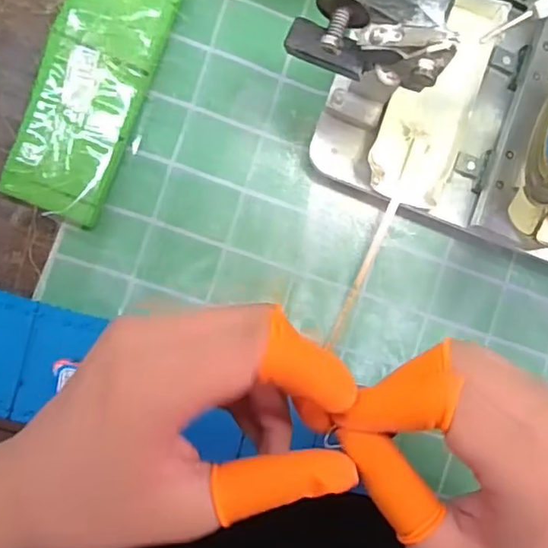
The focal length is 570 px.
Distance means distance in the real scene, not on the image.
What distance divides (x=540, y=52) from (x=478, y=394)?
0.816 ft

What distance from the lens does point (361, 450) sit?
22.3cm

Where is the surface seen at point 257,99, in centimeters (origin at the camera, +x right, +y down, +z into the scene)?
(-0.8, -11.0, 37.2)

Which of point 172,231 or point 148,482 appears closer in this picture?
point 148,482

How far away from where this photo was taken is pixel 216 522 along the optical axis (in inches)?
8.26

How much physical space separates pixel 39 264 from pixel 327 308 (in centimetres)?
17.9

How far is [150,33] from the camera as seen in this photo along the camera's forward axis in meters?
0.353

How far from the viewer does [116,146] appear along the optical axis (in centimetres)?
35.3

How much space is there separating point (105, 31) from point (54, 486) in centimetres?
26.0

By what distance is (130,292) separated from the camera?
0.358 metres

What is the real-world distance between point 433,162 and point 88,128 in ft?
0.685

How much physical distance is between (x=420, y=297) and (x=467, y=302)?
34 millimetres

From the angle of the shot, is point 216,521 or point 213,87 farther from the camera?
point 213,87

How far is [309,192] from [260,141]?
0.147 ft

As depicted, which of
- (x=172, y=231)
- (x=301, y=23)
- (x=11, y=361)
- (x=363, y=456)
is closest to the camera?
(x=363, y=456)

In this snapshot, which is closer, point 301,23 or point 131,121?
point 301,23

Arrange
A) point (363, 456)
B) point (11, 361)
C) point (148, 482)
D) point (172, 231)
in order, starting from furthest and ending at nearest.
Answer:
point (172, 231) > point (11, 361) > point (363, 456) > point (148, 482)

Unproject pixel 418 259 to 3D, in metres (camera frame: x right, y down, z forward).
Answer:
(0.100, -0.009, 0.378)

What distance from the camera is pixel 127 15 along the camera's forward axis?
1.153 ft

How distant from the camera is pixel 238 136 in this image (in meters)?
0.371

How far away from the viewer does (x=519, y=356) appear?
1.257 ft

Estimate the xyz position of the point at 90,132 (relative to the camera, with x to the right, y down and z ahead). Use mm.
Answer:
(-105, -81, 351)

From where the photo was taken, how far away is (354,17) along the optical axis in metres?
0.249
